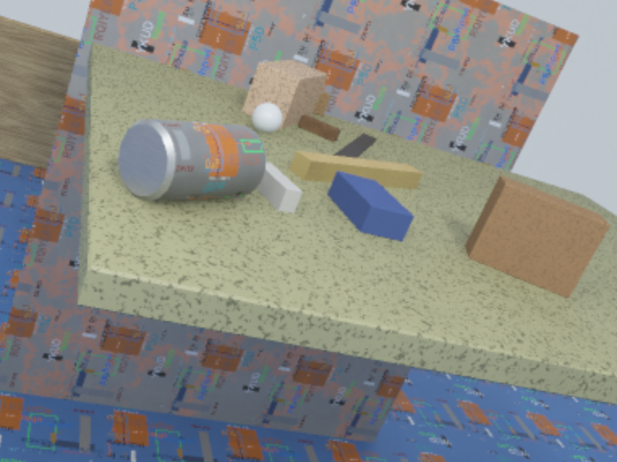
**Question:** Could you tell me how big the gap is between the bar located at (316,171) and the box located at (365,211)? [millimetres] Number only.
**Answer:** 36

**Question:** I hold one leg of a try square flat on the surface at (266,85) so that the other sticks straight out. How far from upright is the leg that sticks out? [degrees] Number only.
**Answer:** 90

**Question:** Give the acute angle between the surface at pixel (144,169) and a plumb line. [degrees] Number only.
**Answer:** 0

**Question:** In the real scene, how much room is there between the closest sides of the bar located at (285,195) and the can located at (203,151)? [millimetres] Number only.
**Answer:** 31

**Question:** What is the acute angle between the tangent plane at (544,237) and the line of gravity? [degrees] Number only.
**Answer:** 0

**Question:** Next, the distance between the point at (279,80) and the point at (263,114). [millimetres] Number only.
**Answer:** 89

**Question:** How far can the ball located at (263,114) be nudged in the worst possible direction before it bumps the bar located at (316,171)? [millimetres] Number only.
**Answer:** 106

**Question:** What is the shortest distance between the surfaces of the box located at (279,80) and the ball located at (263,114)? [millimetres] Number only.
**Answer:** 42

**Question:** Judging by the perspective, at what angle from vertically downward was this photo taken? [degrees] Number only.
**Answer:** 71

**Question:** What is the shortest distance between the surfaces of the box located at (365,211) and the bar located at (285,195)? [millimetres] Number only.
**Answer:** 69

